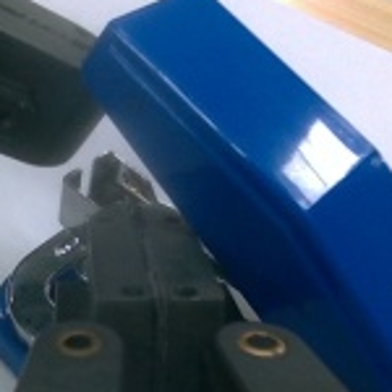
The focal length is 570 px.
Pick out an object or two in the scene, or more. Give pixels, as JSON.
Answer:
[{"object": "metal magazine", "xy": [98, 181]}]

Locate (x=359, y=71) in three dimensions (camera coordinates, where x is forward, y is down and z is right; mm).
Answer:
(242, -49, 62)

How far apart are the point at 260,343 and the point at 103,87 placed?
45mm

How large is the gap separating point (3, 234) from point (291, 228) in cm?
10.1

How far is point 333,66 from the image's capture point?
242mm

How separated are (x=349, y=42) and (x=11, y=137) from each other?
0.19m

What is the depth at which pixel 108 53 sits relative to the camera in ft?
0.27

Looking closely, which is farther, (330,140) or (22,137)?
(22,137)

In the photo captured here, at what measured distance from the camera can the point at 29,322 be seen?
0.384ft

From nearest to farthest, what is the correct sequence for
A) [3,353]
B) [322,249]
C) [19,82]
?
1. [322,249]
2. [19,82]
3. [3,353]

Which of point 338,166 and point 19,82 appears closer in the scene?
point 338,166

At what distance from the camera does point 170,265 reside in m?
0.07

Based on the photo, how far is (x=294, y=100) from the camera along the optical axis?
0.08 meters

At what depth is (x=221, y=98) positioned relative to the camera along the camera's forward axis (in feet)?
0.26

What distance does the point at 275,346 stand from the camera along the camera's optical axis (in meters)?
0.06

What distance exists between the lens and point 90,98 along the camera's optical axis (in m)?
0.11

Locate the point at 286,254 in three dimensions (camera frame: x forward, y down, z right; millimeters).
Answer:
(74, 7, 11)
